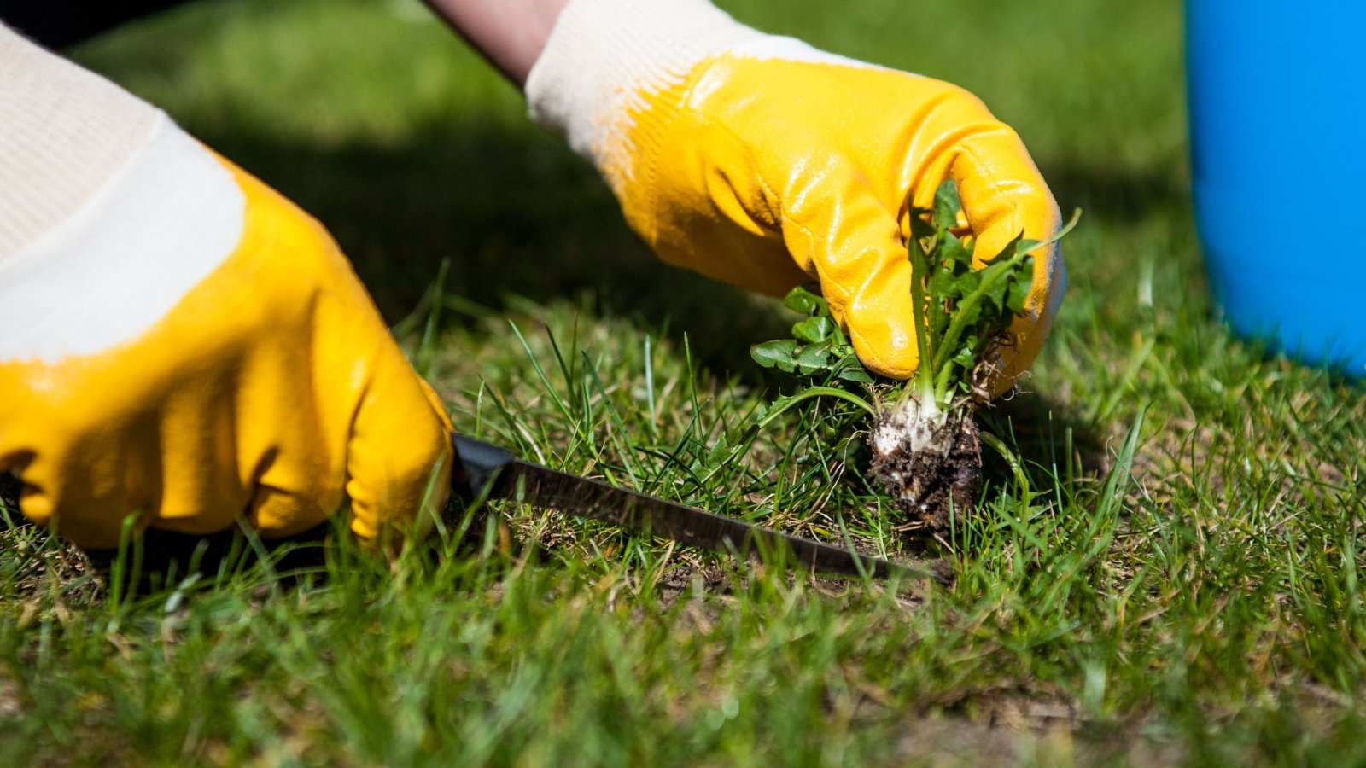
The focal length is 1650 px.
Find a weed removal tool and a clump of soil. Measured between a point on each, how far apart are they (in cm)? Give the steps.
Weed removal tool: at (648, 513), depth ≈ 47.6 cm
Clump of soil: at (928, 463), depth ≈ 47.5 cm
Difference across the image ≈ 8.2 cm
Depth difference = 47.6 - 47.5 = 0.1 cm
Total distance = sqrt(difference across the image^2 + depth difference^2) = sqrt(8.2^2 + 0.1^2) = 8.2 cm
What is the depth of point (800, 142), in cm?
50.8
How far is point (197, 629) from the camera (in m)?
0.434
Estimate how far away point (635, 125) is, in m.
0.556
